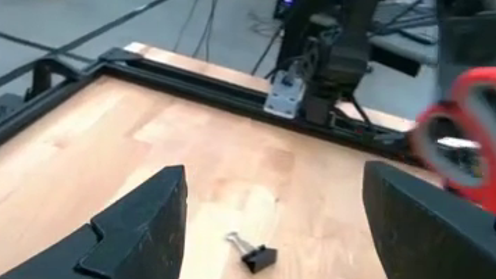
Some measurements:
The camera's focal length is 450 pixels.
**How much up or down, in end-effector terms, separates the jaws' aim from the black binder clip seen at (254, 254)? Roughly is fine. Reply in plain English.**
On the wrist cam picture, the black binder clip seen at (254, 254) is away from where the fingers aim, vertically, by 25 centimetres down.

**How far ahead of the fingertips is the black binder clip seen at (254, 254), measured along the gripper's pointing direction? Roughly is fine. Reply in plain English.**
Looking down the gripper's axis, the fingertips are behind the black binder clip seen at (254, 254) by 27 centimetres.

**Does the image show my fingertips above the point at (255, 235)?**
Yes.

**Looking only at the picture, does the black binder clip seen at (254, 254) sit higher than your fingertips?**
No.

